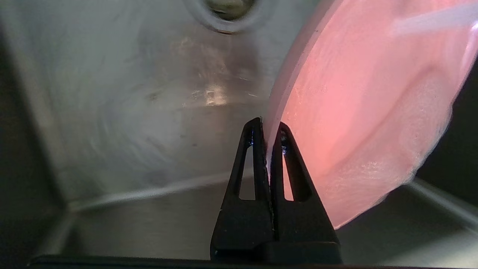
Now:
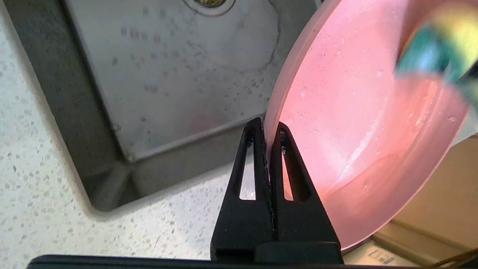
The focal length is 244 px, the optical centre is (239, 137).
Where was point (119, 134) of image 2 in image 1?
[72, 173]
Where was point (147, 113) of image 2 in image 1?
[116, 150]
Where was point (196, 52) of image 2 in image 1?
[202, 77]
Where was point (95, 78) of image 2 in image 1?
[45, 95]
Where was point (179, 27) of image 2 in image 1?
[186, 35]
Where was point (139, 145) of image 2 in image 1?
[98, 188]
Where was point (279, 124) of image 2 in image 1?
on the gripper
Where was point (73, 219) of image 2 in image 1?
out of view
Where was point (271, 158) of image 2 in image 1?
on the gripper
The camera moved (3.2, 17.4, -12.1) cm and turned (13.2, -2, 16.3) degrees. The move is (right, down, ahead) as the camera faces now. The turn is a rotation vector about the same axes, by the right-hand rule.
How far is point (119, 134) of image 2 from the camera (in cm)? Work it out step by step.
In image 1: (72, 173)
Lens distortion: small
With the camera's turn undone = (72, 173) rotated by (-13.2, 2, -16.3) degrees = (96, 280)
Disparity in y = 280 - 134 = 146 px
Pixels from centre = 280 - 137 = 143 px
Depth = (focal length · move down - pixels from centre · move ahead) / disparity = (244 · 17.4 - 143 · (-12.1)) / 146 = (4245.6 - (-1730.3)) / 146 = 5975.9 / 146 = 40.9 cm
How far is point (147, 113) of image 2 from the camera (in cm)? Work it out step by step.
In image 1: (116, 150)
Lens distortion: small
With the camera's turn undone = (116, 150) rotated by (-13.2, 2, -16.3) degrees = (137, 242)
Disparity in y = 242 - 113 = 129 px
Pixels from centre = 242 - 137 = 105 px
Depth = (focal length · move down - pixels from centre · move ahead) / disparity = (244 · 17.4 - 105 · (-12.1)) / 129 = (4245.6 - (-1270.5)) / 129 = 5516.1 / 129 = 42.8 cm
